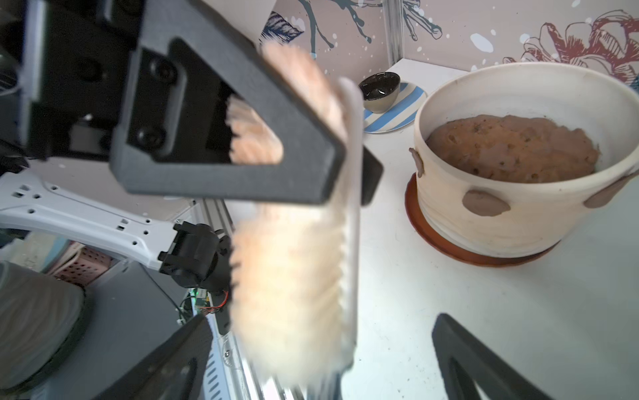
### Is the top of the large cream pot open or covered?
The top of the large cream pot is open.

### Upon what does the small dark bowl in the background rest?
A blue and white striped plate.

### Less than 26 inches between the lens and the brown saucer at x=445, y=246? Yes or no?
yes

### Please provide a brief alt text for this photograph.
A black robotic gripper holds a pale bristled brush near a white surface with a cream pot on it.

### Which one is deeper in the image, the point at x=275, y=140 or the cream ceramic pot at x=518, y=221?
the cream ceramic pot at x=518, y=221

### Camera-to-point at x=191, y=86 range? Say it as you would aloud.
three inches

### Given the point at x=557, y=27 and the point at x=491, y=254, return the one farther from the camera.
the point at x=557, y=27

